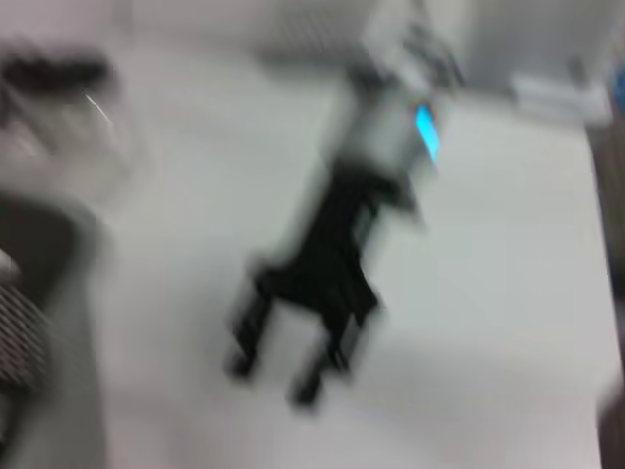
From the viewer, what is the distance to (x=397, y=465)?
1.366ft

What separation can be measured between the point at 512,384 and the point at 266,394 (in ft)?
0.585

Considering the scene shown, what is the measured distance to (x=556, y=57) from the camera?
2.761 feet

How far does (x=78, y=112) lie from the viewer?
1.764ft

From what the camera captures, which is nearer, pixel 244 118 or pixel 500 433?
pixel 500 433

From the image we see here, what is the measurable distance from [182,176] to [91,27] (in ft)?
0.856

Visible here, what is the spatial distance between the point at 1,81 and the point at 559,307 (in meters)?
0.493

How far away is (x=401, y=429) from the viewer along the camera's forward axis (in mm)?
436

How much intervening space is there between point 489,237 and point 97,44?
0.502 m

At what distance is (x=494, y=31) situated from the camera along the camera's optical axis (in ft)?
2.667

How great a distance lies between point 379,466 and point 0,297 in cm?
24.8

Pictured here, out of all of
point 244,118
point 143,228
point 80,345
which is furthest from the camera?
point 244,118

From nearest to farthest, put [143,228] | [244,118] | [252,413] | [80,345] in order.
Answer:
[80,345]
[252,413]
[143,228]
[244,118]

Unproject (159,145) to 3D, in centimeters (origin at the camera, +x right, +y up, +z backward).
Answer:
(-15.2, 8.9, -64.4)

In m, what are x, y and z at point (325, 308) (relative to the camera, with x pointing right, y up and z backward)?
(0.007, -0.040, -0.346)

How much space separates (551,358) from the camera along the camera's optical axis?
0.497m

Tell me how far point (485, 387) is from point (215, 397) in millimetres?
192

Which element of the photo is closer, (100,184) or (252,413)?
(252,413)

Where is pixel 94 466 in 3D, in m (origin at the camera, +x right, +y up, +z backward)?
(-0.118, -0.126, -0.349)

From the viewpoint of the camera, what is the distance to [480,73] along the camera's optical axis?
851 mm

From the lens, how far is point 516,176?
66.8 cm

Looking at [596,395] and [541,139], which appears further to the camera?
[541,139]

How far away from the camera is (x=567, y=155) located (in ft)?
2.320
